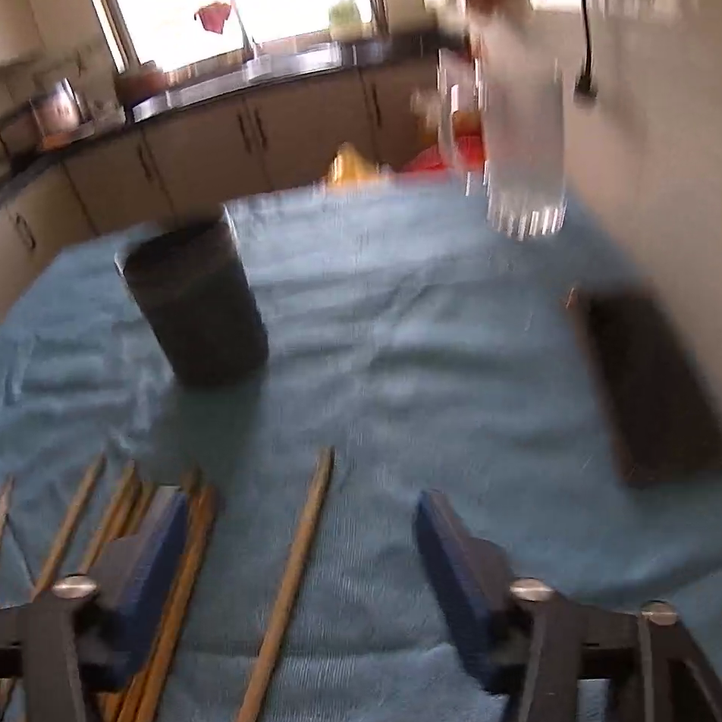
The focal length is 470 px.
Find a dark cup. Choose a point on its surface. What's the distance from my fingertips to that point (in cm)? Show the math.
Where the fingertips would meet: pixel (303, 503), depth: about 12.9 cm
Dark cup: pixel (197, 312), depth: about 28.9 cm
Forward = object depth - fingertip depth = 28.9 - 12.9 = 16.0 cm
Right of the fingertips: about -6.6 cm
Down from the fingertips: about -7.6 cm
Total distance = sqrt(forward^2 + right^2 + down^2) = sqrt(16.0^2 + (-6.6)^2 + (-7.6)^2) = 18.9 cm
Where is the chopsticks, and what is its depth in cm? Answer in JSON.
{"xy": [118, 514], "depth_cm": 26.3}
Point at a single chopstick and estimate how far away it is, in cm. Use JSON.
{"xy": [290, 578], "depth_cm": 21.4}
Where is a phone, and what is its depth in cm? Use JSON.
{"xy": [657, 389], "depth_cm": 22.3}
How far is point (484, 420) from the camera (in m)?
0.26
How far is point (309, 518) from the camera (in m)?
0.24
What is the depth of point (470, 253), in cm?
38.3
